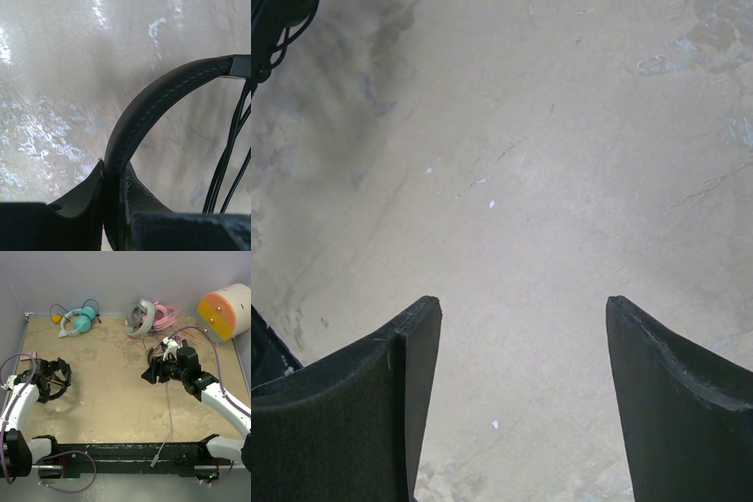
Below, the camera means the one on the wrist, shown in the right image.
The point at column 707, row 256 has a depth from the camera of 274 millimeters.
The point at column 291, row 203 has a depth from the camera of 477 millimeters.
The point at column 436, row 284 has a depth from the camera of 374 millimeters.
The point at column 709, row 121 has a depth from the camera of 282 millimeters.
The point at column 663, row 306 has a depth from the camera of 283 millimeters.
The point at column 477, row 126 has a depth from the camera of 371 millimeters.
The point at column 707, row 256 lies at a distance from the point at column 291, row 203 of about 402 millimeters.
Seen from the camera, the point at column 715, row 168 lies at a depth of 277 millimeters.
